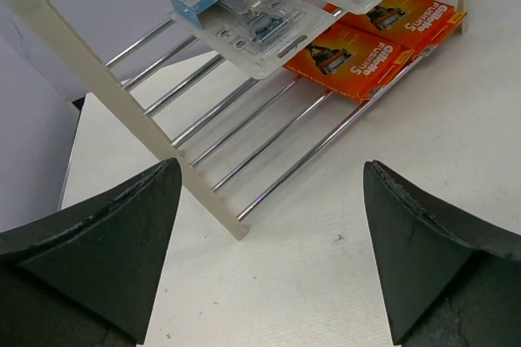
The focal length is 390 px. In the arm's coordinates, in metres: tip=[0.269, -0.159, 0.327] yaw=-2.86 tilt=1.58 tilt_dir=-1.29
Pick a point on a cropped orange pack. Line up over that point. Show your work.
Cropped orange pack: pixel (362, 52)
Where the gripper would land: (362, 337)
Error right in the picture ≈ 0.042 m
Error up in the picture ≈ 0.339 m
Picture right, in the arm's axes = (cos(yaw), sin(yaw)) = (cos(-2.86), sin(-2.86)) = (-0.961, -0.278)
Picture up, in the arm's axes = (-sin(yaw), cos(yaw)) = (0.278, -0.961)
Move = error right · picture right + error up · picture up = 0.042 · (-0.961, -0.278) + 0.339 · (0.278, -0.961) = (0.054, -0.337) m
New position = tip + move = (0.269, -0.159) + (0.054, -0.337) = (0.323, -0.496) m
Distance to move = √(0.054² + (-0.337)²) = 0.341 m
Lined up before the move (within 0.02 m)? 0.341 ≥ 0.02, so no
